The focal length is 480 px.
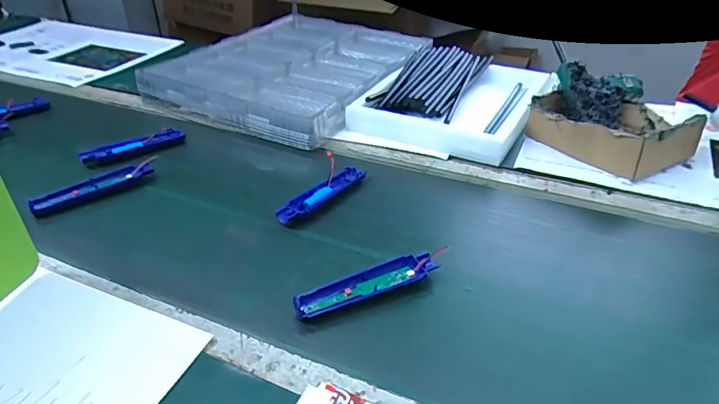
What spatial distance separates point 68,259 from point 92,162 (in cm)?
25.4

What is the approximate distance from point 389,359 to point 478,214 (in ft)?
0.88

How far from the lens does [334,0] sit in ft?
6.63

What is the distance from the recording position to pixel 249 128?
879mm

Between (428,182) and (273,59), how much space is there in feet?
1.76

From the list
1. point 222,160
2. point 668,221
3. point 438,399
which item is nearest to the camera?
point 438,399

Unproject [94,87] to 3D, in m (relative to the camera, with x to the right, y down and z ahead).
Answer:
(-0.616, -0.265, 1.098)

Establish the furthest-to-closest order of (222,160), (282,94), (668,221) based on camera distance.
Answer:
1. (282,94)
2. (222,160)
3. (668,221)

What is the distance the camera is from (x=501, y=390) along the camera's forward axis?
0.56 m

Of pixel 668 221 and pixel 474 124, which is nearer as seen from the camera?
pixel 668 221

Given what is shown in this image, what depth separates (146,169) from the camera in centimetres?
75.5

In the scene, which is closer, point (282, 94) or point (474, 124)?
point (474, 124)

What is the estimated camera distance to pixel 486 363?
560mm

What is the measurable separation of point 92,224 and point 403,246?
43.4cm

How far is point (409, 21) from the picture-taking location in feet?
6.86

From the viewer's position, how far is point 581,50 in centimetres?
207.1

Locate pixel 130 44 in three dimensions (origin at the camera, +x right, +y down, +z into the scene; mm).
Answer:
(-640, -440, 1328)

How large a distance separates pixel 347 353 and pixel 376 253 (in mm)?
147

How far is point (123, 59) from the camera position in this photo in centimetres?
125.9

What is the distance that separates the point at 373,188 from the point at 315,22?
78.9 centimetres

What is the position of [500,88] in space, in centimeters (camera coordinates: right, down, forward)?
(28.5, -23.0, 97.3)

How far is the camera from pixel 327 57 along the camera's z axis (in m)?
1.16

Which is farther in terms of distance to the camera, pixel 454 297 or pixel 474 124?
pixel 474 124
